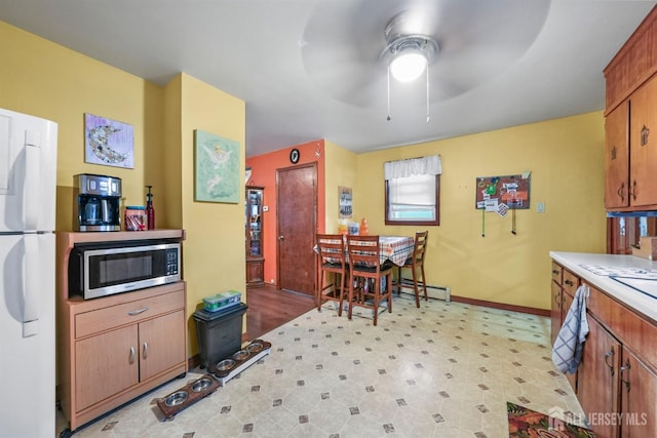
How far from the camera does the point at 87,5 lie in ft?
4.52

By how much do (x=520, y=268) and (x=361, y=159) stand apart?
2853mm

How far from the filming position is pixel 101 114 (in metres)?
1.87

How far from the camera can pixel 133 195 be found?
6.67 feet

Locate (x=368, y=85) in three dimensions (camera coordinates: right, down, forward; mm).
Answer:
(345, -1164, 2158)

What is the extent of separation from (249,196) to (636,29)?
439cm

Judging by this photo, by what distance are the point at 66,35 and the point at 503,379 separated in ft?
12.8

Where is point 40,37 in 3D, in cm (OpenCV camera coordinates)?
(-188, -118, 161)

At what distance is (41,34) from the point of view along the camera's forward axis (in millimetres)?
1584

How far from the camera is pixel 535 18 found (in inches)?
56.1

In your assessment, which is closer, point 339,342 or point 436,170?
point 339,342

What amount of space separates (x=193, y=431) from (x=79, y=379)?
712 millimetres

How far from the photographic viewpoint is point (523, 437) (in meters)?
1.39

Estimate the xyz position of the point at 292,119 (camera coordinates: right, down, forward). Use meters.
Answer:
(-0.43, -1.18, 2.94)

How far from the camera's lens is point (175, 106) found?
208cm

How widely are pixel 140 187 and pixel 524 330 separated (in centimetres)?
402

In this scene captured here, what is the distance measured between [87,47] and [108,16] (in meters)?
0.44

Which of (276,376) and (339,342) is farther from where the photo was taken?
(339,342)

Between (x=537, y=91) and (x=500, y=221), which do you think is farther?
(x=500, y=221)

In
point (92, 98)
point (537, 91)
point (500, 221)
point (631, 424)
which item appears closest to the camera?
point (631, 424)

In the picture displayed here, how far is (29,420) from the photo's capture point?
3.74 ft

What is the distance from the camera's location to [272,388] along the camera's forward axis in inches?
71.0

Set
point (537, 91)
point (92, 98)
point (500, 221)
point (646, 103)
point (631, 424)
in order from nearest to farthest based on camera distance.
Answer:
point (631, 424) → point (646, 103) → point (92, 98) → point (537, 91) → point (500, 221)
